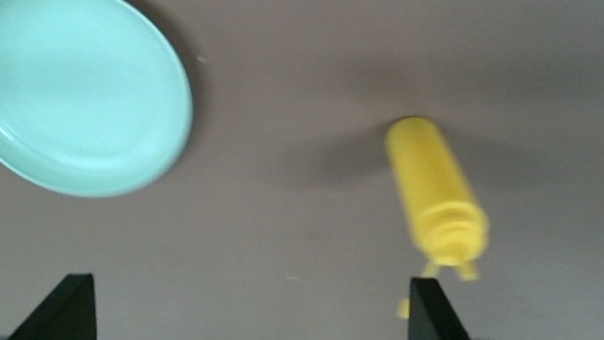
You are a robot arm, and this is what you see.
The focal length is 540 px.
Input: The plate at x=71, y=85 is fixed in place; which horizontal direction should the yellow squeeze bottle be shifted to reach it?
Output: left
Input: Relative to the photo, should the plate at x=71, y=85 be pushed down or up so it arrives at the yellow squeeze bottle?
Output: down
